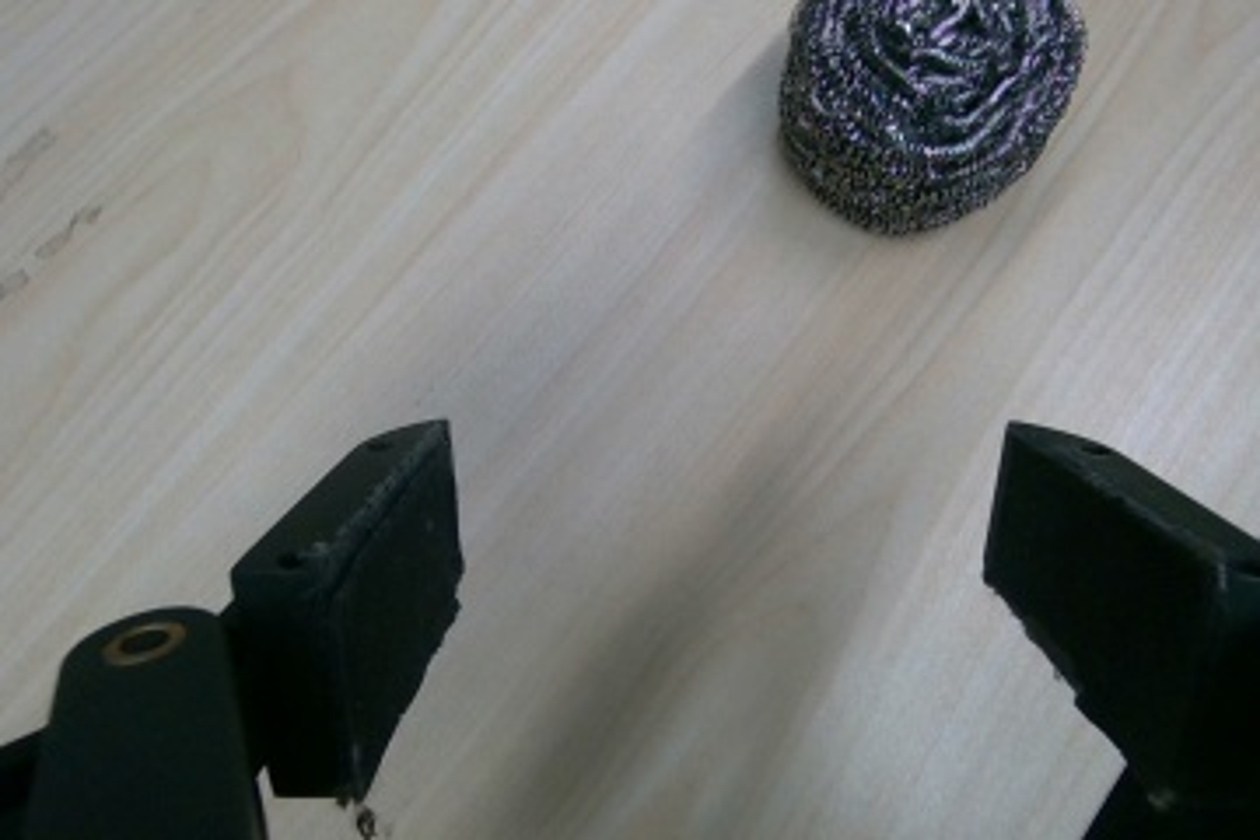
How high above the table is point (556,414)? 0 mm
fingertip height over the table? 55 mm
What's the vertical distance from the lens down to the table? 167 mm
